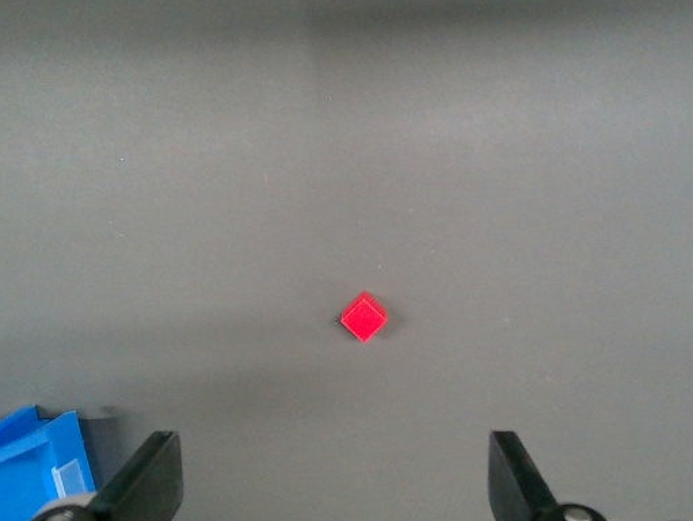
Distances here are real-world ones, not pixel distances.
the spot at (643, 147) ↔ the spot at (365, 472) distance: 0.479 meters.
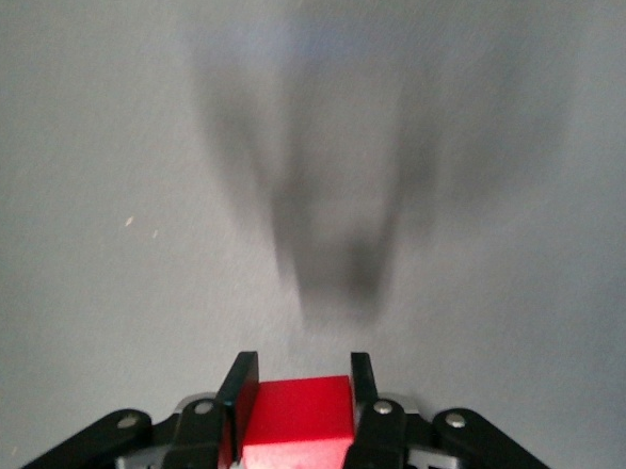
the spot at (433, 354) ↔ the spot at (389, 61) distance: 0.140 meters.
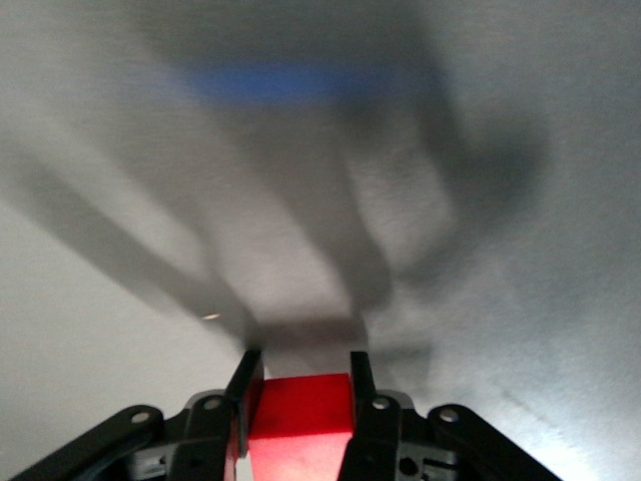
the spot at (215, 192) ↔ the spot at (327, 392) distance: 0.079 meters.
